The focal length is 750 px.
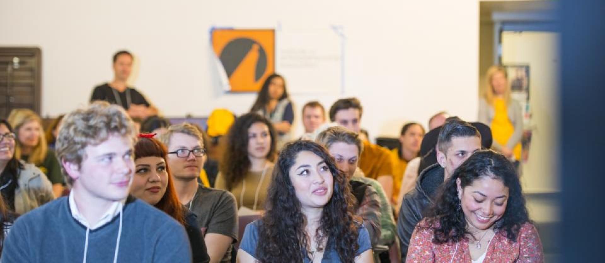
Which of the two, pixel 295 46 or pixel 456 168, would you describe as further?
pixel 295 46

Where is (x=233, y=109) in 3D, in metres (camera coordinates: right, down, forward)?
(-0.69, -0.22, 7.59)

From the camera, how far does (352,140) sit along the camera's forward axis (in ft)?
11.9

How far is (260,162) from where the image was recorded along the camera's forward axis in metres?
4.48

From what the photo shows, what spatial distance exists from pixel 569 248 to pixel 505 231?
1.96 meters

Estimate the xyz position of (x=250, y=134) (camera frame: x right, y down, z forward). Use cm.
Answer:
(-31, 2, 452)

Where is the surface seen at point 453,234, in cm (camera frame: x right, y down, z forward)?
(54, 36, 267)

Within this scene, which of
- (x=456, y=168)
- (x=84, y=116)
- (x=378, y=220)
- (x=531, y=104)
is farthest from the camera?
(x=378, y=220)

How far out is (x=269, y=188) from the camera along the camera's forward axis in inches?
115

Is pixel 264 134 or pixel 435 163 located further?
pixel 264 134

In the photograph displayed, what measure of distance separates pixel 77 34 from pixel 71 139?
5.78 m

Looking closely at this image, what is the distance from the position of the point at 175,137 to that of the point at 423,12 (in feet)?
14.7

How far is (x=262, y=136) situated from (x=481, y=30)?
17.4 feet

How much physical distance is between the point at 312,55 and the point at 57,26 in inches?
100

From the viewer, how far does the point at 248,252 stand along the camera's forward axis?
2783 millimetres

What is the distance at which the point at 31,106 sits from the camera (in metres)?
7.50

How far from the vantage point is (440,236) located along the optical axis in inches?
105

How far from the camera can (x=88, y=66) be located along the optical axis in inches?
297

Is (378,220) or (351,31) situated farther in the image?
(351,31)

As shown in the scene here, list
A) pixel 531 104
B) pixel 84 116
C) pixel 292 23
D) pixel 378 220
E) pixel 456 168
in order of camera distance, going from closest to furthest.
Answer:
pixel 531 104 → pixel 84 116 → pixel 456 168 → pixel 378 220 → pixel 292 23

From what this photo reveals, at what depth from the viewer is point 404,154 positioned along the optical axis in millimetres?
5992

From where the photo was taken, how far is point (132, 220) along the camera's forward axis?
2.09 meters

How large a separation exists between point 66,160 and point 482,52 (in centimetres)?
777
